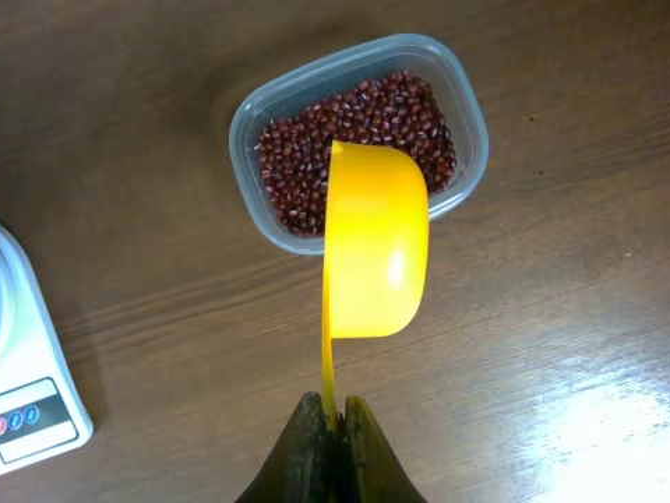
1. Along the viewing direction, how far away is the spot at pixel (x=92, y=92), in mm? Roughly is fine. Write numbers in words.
Three hundred eighty-two millimetres
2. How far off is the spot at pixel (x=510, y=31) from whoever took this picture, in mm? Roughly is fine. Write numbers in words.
Three hundred sixty millimetres
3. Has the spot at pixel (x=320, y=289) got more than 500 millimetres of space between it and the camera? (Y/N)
N
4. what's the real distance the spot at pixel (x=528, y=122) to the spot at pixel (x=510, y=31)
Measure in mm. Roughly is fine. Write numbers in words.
Seventy-five millimetres
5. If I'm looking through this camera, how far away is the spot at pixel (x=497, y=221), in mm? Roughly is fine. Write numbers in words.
Three hundred fifty-nine millimetres
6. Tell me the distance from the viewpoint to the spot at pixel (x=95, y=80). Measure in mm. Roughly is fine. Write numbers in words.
Three hundred eighty-two millimetres
